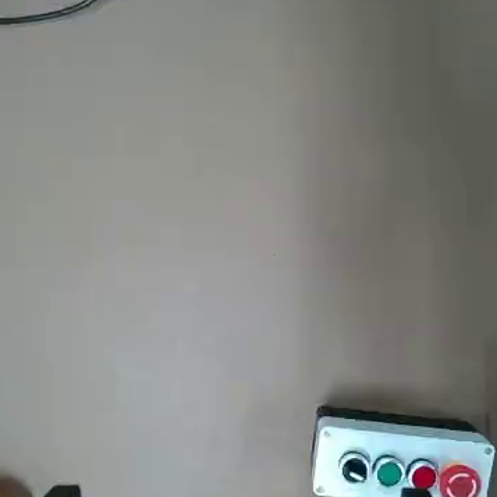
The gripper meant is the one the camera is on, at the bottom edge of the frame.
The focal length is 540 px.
lateral delta fingertips to the green button at (387, 472)
(in centimetres) Leave out the unit. Use signs: + is right.
11.1
How far in the gripper's pointing direction does the green button at (387, 472) lie beyond the fingertips? (in centimetres) Leave out the unit.
34.5
